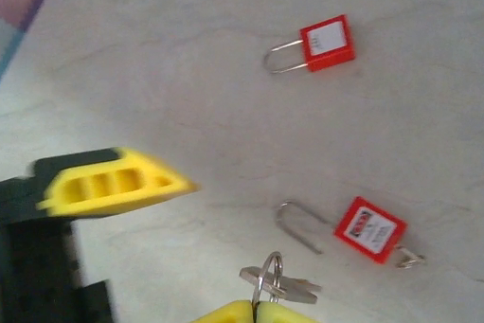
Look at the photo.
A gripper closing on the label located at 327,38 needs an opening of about 0.032 m.
